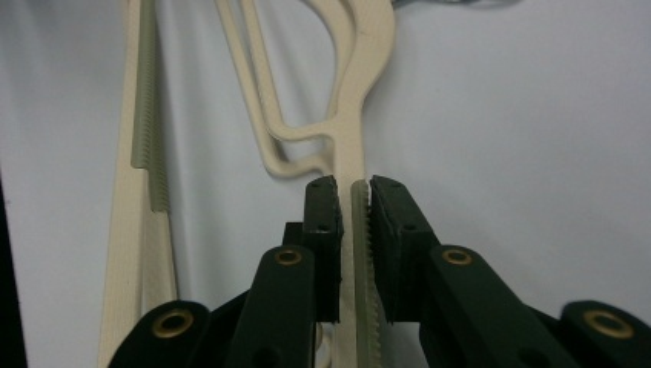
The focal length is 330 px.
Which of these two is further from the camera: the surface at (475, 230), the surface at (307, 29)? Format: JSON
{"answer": "surface at (307, 29)"}

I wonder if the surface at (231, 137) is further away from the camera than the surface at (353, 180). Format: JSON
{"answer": true}

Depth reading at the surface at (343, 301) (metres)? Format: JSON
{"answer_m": 0.085}

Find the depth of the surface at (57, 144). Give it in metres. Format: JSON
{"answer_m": 0.165}

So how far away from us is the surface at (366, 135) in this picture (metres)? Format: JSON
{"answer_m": 0.145}

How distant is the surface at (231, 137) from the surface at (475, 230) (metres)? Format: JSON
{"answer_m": 0.110}

